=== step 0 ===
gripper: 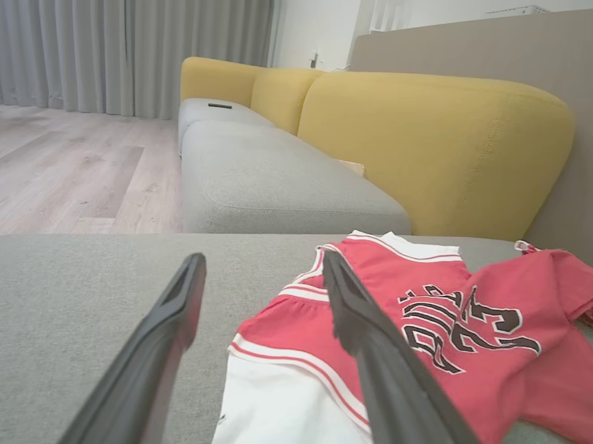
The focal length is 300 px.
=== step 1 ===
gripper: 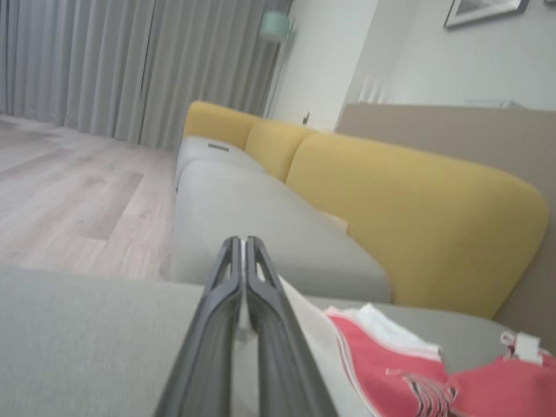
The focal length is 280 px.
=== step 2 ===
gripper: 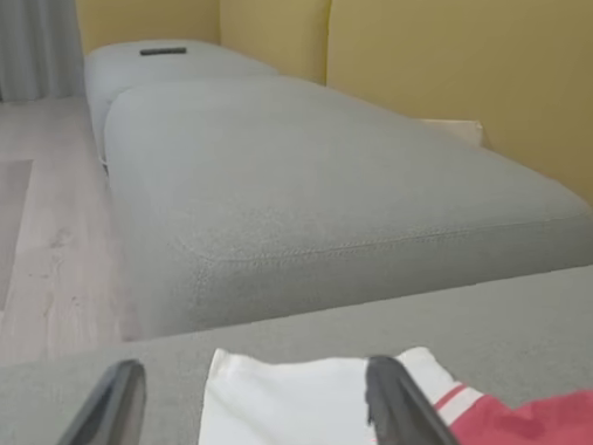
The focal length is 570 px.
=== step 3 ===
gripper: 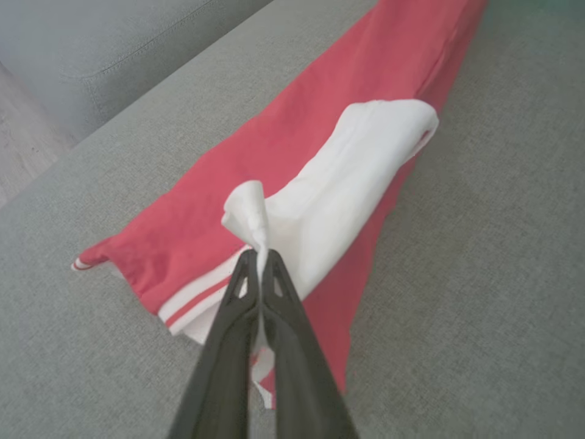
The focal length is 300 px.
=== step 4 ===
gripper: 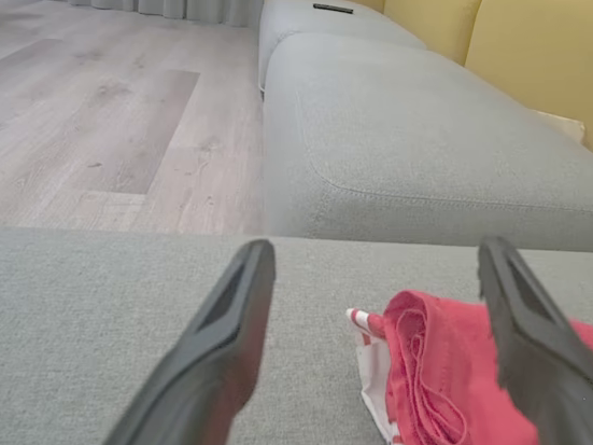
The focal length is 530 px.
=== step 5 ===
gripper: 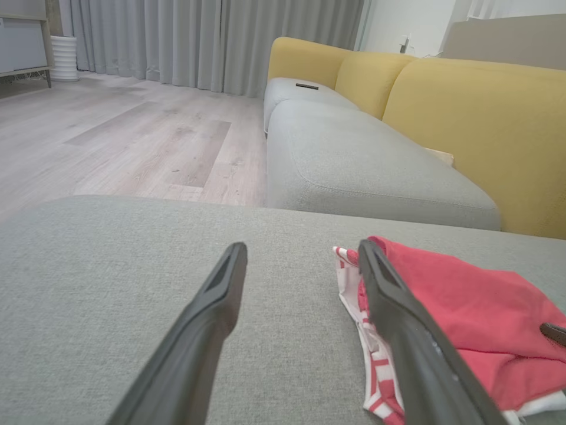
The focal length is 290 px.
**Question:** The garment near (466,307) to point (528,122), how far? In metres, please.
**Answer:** 0.75 m

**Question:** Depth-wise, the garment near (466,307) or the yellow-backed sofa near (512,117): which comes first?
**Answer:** The garment

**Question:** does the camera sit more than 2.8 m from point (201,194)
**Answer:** No

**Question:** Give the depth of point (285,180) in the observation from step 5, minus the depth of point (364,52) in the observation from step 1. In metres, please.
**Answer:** -1.15 m

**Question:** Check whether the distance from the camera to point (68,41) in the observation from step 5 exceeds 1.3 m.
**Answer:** Yes

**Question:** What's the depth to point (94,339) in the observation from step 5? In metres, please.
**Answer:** 0.20 m

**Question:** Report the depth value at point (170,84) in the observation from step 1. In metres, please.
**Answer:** 3.26 m

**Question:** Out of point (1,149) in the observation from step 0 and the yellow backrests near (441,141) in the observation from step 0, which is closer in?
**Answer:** The yellow backrests near (441,141) in the observation from step 0

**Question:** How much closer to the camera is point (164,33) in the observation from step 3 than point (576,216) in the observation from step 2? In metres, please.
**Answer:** 0.28 m

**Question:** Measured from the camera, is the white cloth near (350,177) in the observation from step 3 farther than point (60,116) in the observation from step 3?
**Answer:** No

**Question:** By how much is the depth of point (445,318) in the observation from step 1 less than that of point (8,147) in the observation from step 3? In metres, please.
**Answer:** 0.32 m

